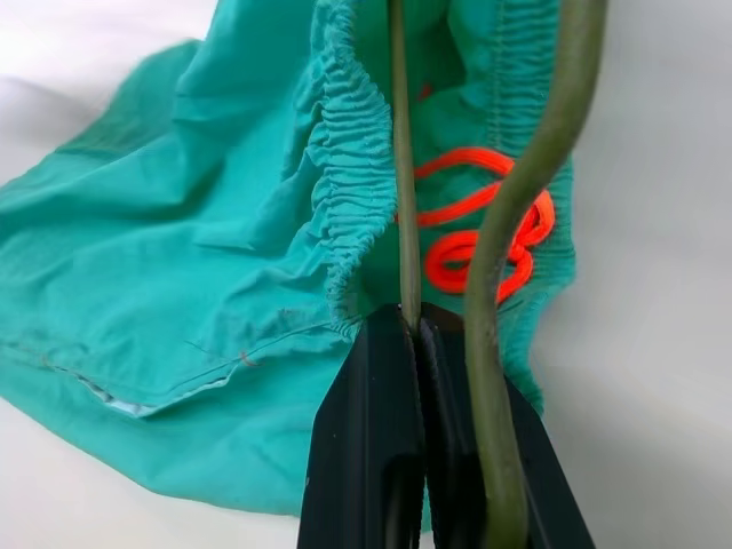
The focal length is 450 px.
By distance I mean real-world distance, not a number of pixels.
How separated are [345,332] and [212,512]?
0.333 ft

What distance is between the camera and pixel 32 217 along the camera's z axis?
218mm

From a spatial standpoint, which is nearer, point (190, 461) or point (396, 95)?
point (396, 95)

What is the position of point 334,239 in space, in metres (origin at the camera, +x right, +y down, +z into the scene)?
(-0.005, -0.007, 0.096)

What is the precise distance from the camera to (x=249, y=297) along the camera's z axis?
0.155 m

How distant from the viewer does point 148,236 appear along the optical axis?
198 mm

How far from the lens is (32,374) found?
0.196 m

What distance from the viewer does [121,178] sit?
0.667 ft

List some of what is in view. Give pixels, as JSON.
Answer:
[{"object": "orange drawstring", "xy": [459, 209]}]

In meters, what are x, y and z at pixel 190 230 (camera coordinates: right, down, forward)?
(-0.071, -0.019, 0.190)

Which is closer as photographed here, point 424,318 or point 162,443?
point 424,318

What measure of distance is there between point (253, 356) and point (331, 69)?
3.71 inches

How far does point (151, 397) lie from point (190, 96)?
0.380ft

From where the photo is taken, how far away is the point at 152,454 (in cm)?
16.6

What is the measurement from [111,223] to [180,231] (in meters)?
0.044

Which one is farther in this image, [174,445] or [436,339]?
[174,445]

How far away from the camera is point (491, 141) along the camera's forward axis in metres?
0.109

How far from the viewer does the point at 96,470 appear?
179 millimetres
